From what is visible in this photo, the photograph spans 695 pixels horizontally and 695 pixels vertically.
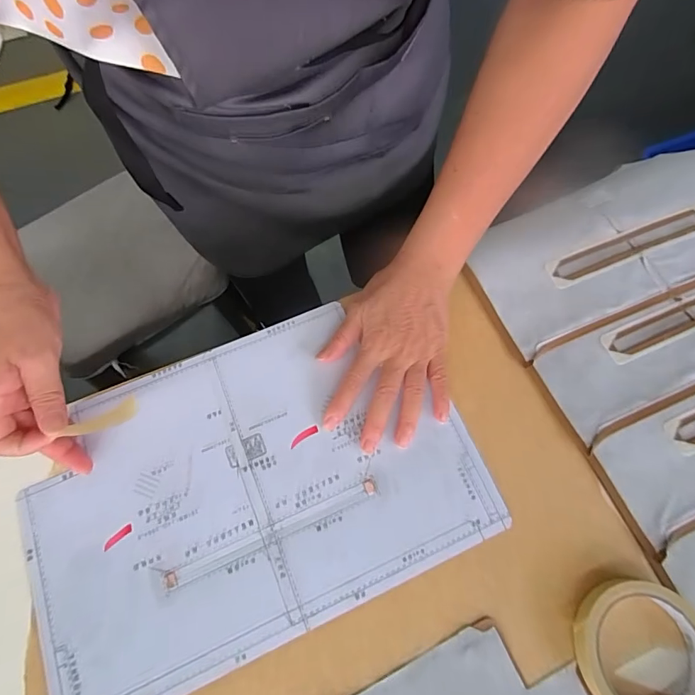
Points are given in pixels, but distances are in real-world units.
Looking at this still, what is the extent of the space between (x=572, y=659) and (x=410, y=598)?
0.412 feet

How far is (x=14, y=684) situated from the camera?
33.1cm

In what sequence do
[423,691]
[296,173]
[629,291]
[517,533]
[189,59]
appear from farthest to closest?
1. [296,173]
2. [629,291]
3. [517,533]
4. [423,691]
5. [189,59]

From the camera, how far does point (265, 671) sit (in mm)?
334

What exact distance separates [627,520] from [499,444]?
0.376 feet

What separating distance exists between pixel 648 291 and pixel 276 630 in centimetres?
44.5

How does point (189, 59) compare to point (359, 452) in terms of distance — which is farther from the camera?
point (359, 452)

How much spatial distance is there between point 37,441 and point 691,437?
537 millimetres

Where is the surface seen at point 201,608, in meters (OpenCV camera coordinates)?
(-0.113, 0.201, 0.348)

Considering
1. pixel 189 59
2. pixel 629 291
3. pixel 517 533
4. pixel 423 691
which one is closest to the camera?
pixel 189 59

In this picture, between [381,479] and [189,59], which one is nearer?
[189,59]

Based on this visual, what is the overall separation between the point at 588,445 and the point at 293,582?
0.899 ft

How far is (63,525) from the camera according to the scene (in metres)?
0.367

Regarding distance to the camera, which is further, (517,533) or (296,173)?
(296,173)

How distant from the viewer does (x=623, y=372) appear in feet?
1.351

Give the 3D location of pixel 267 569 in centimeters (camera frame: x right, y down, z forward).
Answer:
(-6.4, 17.6, 35.8)

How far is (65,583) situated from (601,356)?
1.630 ft

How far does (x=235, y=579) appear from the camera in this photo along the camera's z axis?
14.00 inches

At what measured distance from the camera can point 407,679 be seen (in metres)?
0.335

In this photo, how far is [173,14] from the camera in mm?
220

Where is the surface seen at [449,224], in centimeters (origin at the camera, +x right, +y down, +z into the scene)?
(8.3, -10.0, 35.8)

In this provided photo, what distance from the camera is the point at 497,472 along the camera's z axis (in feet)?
1.300

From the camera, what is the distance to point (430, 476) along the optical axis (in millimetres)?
385
